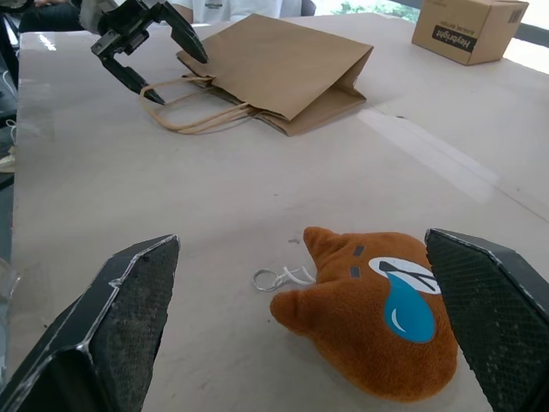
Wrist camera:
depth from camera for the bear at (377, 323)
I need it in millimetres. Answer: 149 mm.
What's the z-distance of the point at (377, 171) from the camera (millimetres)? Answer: 311 mm.
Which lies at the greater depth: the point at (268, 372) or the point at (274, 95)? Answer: The point at (274, 95).
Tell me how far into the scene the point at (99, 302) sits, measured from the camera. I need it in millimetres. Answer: 63 mm.
